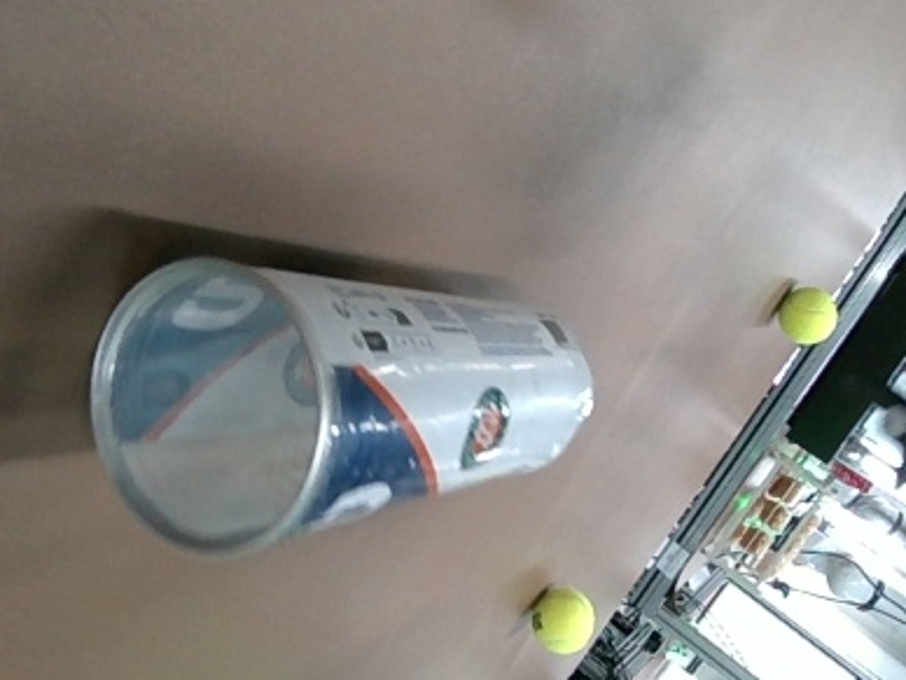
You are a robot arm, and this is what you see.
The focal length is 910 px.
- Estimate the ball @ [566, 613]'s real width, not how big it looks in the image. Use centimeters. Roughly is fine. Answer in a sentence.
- The ball @ [566, 613] is approximately 7 centimeters in width.
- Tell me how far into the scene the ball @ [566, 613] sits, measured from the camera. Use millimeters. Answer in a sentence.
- In this image, the depth of the ball @ [566, 613] is roughly 937 millimeters.
